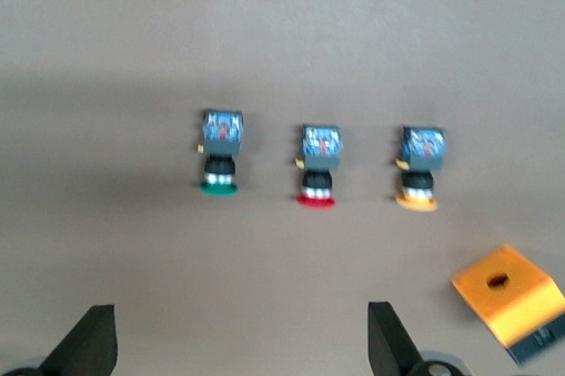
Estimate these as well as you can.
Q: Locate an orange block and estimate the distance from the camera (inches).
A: (515, 300), 15.5 inches
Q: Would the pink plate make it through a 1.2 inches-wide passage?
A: I don't see the pink plate anywhere in the frame.
